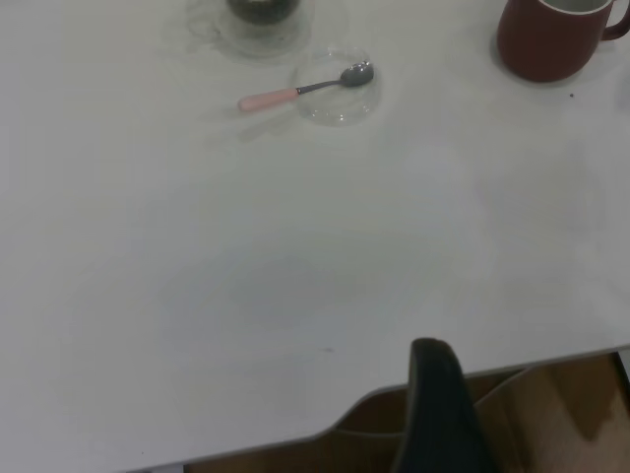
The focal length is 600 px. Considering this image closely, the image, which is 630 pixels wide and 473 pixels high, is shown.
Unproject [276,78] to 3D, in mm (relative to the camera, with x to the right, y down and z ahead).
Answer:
(-44, -158, 579)

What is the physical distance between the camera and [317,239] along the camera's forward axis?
508mm

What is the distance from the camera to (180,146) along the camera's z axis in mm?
547

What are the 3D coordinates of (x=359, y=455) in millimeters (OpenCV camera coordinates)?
(69, 382, 1091)

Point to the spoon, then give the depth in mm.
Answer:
(296,94), 569 mm

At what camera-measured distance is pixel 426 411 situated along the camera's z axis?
3.74 inches

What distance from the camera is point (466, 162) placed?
1.768 ft

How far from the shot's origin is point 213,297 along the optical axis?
486mm

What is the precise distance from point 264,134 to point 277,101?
0.04 metres

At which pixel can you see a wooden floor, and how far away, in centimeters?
(562, 415), 121.1 centimeters

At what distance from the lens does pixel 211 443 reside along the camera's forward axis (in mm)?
440

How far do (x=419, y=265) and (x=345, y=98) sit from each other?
0.593ft

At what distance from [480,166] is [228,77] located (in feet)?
0.82

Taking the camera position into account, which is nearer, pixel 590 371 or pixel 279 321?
pixel 279 321

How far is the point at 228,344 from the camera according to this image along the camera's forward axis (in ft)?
1.54

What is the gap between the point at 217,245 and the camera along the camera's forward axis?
505mm

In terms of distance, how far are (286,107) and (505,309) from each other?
26.7 centimetres

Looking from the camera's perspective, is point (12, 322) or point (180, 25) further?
point (180, 25)

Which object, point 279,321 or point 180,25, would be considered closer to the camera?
point 279,321
